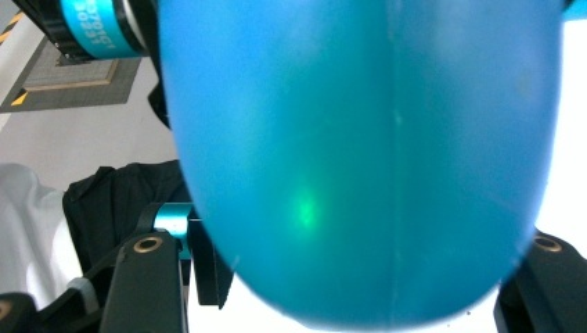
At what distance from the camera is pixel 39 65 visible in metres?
0.522

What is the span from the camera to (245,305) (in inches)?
8.91

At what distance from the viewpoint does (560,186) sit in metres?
0.229

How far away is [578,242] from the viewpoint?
0.685 ft

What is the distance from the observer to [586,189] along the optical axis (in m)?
0.225

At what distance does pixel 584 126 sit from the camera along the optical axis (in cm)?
24.9

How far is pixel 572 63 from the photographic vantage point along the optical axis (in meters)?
0.282

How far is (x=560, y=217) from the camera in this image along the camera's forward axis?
219mm

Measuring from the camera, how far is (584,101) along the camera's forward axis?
0.260 meters
